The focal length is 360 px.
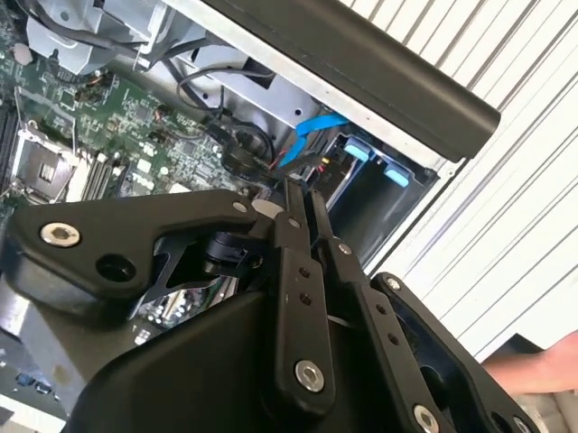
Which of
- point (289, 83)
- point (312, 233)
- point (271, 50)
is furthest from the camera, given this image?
point (289, 83)

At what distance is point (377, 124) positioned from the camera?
20.9 centimetres

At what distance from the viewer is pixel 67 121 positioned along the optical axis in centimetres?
38.5

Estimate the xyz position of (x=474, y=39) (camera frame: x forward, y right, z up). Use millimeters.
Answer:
(326, 172, 162)

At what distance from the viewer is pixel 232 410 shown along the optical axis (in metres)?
0.060

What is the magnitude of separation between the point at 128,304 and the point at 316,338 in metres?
0.038

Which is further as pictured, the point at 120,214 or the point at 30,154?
the point at 30,154

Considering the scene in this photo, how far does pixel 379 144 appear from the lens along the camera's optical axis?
0.228 metres

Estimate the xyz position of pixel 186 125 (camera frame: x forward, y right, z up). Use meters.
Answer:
(0.373, -0.106, 0.093)

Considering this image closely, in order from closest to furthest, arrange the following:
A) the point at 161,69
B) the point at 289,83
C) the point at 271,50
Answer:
the point at 271,50
the point at 289,83
the point at 161,69

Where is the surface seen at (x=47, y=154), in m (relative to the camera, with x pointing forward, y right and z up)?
(0.400, -0.272, 0.068)

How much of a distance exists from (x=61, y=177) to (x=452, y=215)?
449 millimetres

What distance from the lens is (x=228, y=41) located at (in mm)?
199

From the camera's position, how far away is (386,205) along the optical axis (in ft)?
0.946

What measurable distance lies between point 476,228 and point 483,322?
0.460 feet

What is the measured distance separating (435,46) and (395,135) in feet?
0.593

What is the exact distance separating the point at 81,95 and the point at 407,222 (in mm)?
342

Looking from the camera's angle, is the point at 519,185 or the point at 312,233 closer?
the point at 312,233

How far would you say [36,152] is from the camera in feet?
1.317

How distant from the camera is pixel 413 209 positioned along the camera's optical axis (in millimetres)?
234

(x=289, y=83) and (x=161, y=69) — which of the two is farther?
(x=161, y=69)

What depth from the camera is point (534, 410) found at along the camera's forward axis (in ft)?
2.170

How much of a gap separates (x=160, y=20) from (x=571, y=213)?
17.12 inches
